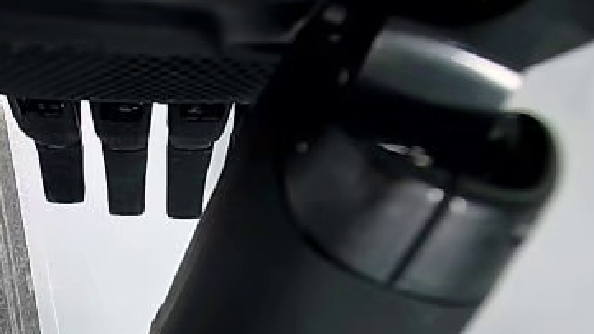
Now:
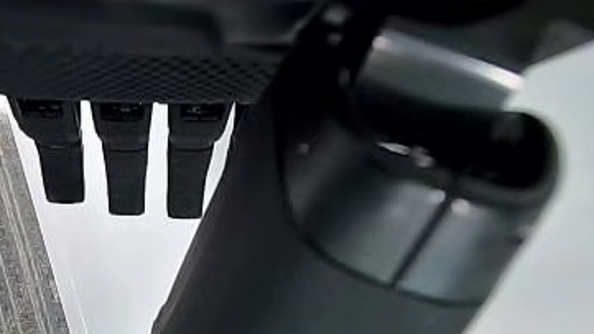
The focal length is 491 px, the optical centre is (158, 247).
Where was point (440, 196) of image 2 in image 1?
on the gripper
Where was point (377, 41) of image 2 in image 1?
on the gripper
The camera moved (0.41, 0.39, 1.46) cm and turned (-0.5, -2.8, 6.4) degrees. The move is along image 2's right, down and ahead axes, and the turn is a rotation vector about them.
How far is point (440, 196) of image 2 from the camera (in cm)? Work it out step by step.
Same point in image 1: it moves with the camera, so can't triangulate
Depth ≈ 4.4 cm
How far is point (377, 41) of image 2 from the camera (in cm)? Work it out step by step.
Same point in image 1: it moves with the camera, so can't triangulate
Depth ≈ 4.5 cm
